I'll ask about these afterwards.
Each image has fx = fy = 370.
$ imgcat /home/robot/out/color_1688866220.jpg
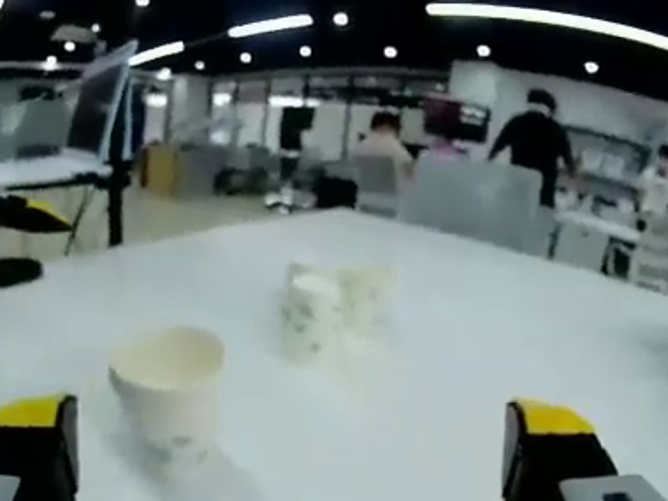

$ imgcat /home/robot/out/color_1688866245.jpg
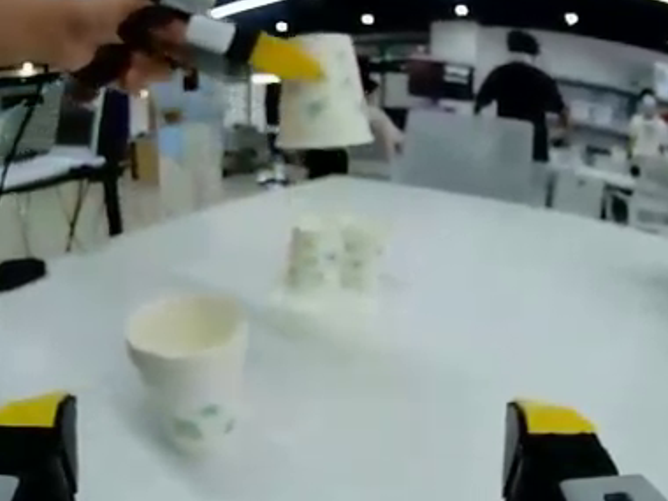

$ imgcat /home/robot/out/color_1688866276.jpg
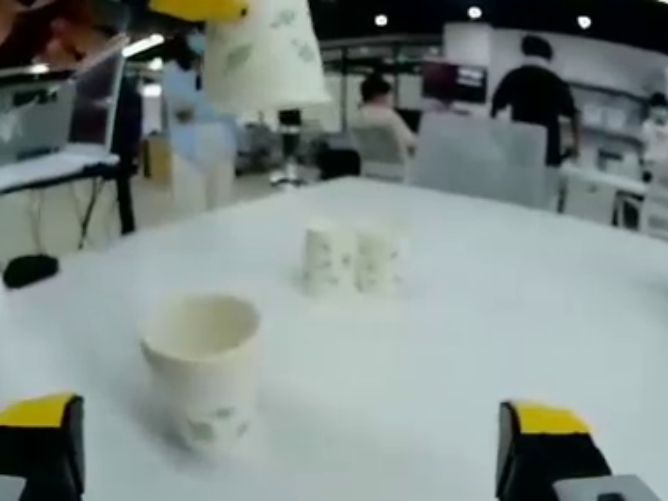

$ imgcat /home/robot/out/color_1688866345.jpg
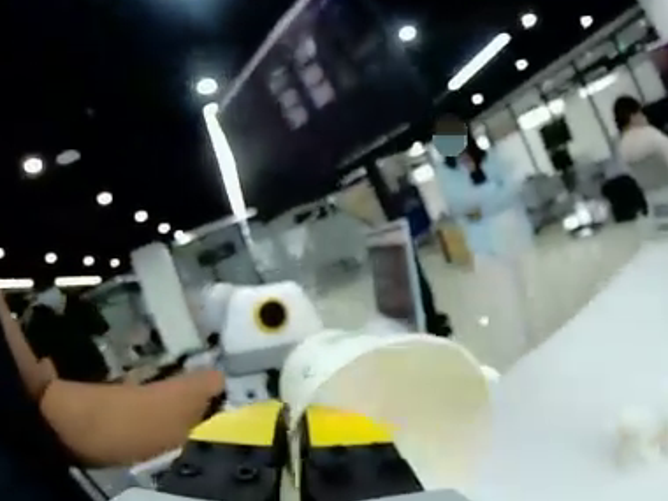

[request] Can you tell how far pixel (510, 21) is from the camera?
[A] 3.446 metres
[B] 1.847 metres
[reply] A
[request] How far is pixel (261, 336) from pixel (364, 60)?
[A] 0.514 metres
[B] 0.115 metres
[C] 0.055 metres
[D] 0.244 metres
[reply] A
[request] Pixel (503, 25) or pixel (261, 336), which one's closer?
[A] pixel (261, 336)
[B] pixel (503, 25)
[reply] A
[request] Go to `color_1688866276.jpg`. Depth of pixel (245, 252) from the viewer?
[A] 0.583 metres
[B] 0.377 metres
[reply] A
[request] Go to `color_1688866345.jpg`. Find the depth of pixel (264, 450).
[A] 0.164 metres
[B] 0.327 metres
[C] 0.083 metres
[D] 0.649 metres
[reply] C
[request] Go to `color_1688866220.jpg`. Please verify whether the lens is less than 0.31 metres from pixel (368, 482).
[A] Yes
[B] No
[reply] A
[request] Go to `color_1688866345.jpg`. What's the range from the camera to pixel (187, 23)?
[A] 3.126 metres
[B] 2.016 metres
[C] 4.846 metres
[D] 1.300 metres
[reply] B
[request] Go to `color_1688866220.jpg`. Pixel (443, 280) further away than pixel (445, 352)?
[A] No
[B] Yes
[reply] B
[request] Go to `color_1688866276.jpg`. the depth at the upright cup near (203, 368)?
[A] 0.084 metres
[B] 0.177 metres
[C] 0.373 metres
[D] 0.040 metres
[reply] B
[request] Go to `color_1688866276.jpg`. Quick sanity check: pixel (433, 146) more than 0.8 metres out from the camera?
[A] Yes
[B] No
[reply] A
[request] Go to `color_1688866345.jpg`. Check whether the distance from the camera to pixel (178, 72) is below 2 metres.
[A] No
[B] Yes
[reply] A
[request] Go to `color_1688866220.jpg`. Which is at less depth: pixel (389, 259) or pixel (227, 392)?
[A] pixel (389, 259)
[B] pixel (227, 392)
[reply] B
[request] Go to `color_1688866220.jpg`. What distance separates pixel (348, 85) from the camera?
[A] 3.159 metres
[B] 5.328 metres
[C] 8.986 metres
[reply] B
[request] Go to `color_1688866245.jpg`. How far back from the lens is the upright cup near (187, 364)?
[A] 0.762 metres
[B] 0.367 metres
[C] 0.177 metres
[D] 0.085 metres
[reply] C
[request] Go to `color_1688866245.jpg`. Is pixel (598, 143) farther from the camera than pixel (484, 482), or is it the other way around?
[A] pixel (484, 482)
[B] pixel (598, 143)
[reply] B
